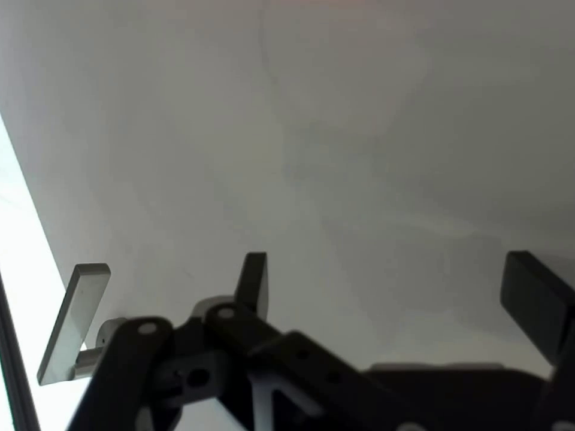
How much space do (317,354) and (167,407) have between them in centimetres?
4.7

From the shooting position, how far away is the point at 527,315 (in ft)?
0.458

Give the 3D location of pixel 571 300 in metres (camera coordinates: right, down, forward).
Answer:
(0.080, 0.024, 0.120)

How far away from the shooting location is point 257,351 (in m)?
0.094

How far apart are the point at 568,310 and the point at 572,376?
45 mm

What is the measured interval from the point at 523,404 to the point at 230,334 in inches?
2.53

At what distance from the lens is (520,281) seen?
0.145 m

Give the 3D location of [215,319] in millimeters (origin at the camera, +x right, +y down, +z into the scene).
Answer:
(-18, 27, 113)

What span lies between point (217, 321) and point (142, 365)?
0.022 m

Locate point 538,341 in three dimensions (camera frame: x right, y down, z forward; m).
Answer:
(0.078, 0.039, 0.133)

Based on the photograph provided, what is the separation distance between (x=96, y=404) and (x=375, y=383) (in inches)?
2.09

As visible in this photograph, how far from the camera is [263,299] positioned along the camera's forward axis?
0.466 ft

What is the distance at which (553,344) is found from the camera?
127mm

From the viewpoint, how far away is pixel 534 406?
0.081 metres

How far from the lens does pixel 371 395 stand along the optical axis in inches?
3.00

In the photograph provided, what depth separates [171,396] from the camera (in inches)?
4.46

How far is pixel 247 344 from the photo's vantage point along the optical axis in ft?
0.334
